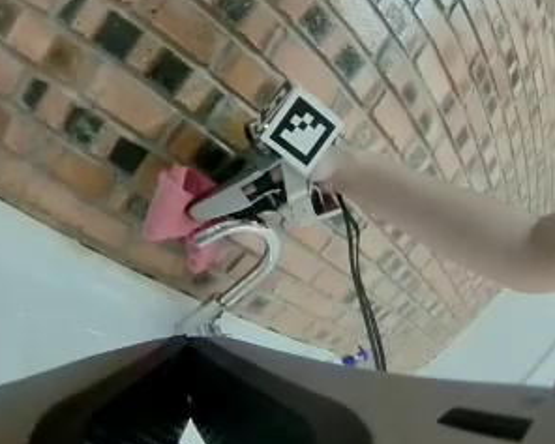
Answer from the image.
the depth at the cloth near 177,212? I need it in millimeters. The camera is 325mm from the cloth near 177,212.
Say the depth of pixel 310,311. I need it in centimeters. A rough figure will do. Roughly 69cm from the viewpoint.
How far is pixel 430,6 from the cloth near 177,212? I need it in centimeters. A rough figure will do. The distance is about 54cm.
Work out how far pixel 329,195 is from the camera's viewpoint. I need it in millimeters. It's 362mm away.
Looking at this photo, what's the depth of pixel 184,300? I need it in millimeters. I'd estimate 500mm.
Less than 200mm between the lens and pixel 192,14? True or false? false
